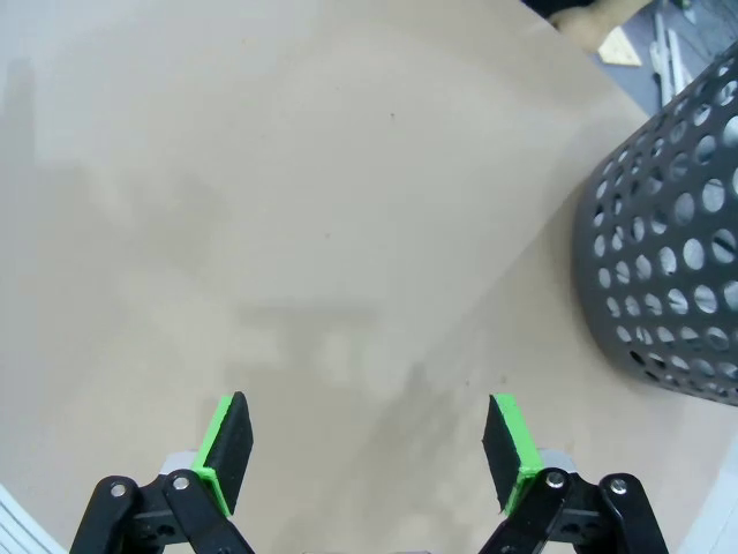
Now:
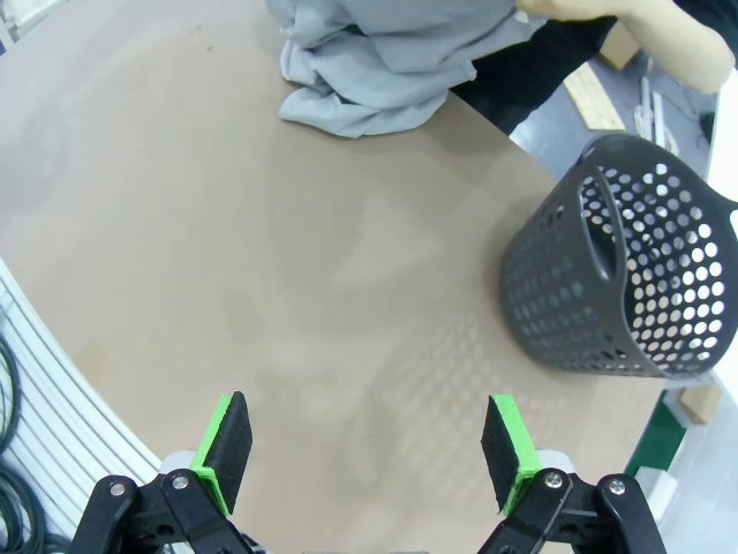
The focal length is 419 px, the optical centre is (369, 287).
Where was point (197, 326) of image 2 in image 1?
[75, 348]
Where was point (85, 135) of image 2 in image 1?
out of view
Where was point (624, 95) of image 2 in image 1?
[638, 30]
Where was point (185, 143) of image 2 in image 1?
[67, 60]
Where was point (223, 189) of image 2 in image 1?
[112, 117]
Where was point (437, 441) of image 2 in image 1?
[475, 511]
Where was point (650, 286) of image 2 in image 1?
out of view
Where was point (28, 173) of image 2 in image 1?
out of view
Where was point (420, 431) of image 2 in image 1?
[448, 500]
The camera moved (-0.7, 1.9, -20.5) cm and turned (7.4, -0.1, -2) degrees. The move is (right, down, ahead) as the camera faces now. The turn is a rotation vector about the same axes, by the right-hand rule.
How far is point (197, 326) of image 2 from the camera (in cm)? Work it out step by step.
In image 1: (75, 348)
Lens distortion: too large to triangulate
Depth by eye ≈ 41.9 cm
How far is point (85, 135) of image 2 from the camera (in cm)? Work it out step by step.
In image 1: out of view, so can't triangulate
Depth by eye ≈ 44.0 cm
